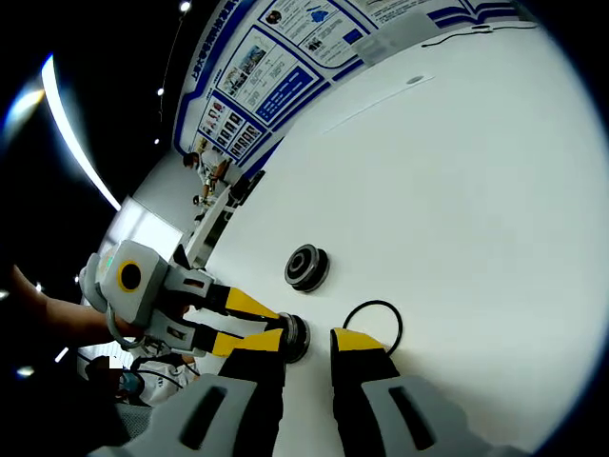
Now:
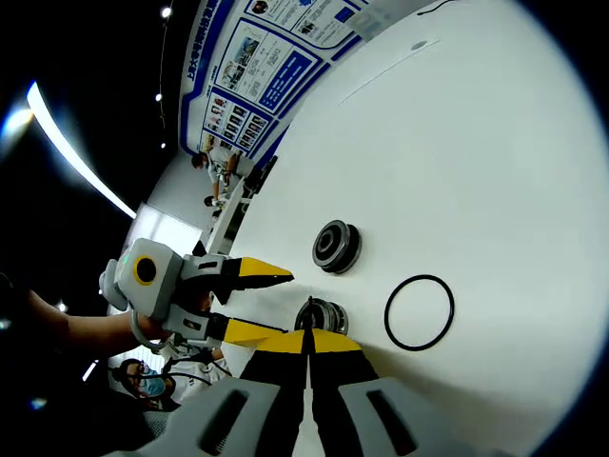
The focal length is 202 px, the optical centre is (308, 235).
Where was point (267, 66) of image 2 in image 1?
[270, 77]
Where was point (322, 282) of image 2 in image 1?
[290, 298]
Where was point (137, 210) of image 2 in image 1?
[122, 203]
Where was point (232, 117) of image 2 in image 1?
[227, 124]
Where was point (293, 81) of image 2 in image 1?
[292, 96]
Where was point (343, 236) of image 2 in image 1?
[313, 259]
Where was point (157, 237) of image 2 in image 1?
[139, 233]
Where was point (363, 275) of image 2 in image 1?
[328, 295]
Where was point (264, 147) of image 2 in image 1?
[254, 157]
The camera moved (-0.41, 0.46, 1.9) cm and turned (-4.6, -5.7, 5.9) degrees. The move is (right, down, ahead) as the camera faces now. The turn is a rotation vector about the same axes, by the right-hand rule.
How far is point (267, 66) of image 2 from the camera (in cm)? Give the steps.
In image 1: (270, 77)
Lens distortion: too large to triangulate
Estimated depth ≈ 167.9 cm
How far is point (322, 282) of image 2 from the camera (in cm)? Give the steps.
In image 1: (290, 298)
Lens distortion: small
Without the rotation = (290, 298) rotated by (4.6, 5.7, -5.9) degrees = (316, 281)
Parallax in x = 316 - 322 = -6 px, too small to triangulate
Estimated depth ≈ 17.6 cm
